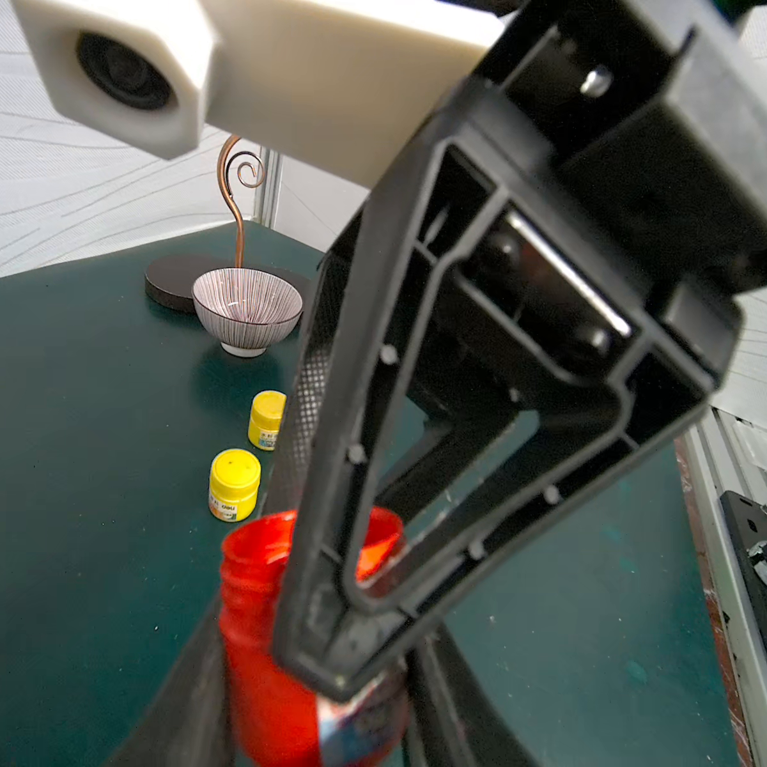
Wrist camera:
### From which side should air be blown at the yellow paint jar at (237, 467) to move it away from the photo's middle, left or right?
Right.

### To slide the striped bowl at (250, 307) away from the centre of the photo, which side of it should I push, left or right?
Right.

